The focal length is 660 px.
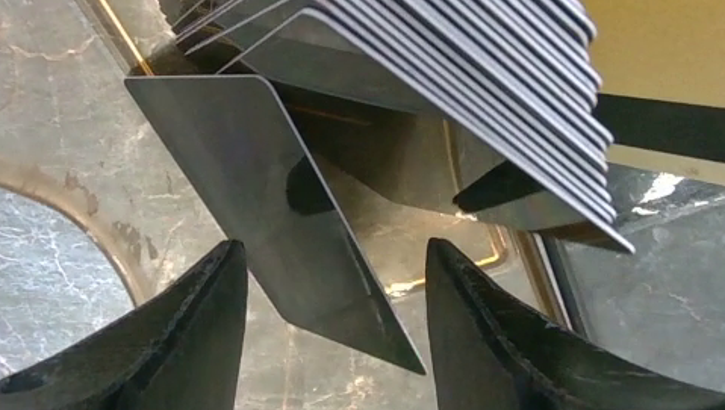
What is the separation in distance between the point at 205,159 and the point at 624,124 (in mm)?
84

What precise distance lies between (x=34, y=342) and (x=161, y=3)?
12.4 centimetres

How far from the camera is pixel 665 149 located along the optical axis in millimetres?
123

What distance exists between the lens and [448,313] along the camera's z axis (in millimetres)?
115

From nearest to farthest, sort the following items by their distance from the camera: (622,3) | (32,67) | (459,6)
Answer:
(459,6) < (622,3) < (32,67)

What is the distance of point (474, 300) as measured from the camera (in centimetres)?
10.5

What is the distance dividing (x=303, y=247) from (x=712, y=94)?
3.18 inches

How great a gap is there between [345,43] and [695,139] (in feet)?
0.237

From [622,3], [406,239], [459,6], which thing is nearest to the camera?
[459,6]

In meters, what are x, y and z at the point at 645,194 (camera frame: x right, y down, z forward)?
(0.075, -0.003, 0.175)

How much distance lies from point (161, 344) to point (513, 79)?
0.058 metres

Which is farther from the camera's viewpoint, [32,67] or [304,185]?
[32,67]

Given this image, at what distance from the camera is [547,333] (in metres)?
0.093

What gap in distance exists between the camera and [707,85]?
107mm

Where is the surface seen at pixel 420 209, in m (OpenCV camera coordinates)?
(0.015, 0.001, 0.173)

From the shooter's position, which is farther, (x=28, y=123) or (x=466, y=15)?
(x=28, y=123)

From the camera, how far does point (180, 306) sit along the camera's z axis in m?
0.102

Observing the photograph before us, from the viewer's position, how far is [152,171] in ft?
0.549

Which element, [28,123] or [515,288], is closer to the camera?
[28,123]

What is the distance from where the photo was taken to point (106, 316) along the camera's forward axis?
0.649 ft

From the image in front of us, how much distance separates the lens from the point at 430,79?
80 millimetres

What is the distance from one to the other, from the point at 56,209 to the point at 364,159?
0.085 metres

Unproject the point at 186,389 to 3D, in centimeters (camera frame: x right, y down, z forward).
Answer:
(-2.4, 2.5, 9.0)
